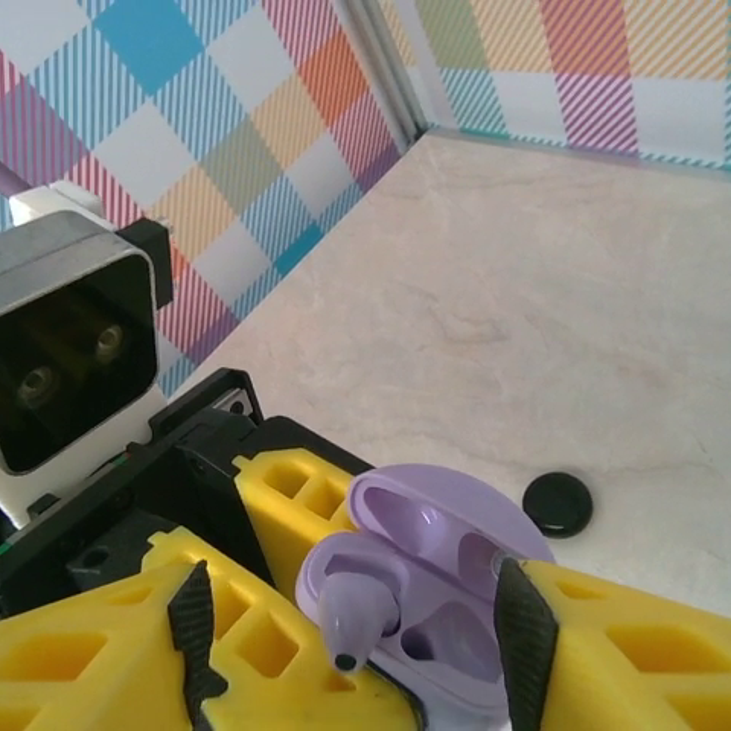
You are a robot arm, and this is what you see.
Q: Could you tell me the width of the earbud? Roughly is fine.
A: Approximately 15 mm.
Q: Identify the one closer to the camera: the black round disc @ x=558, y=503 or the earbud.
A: The earbud.
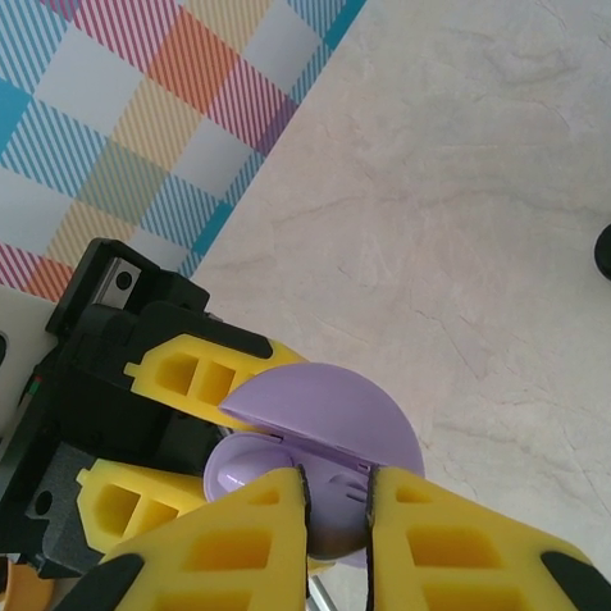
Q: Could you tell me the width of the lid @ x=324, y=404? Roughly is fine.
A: Approximately 17 mm.
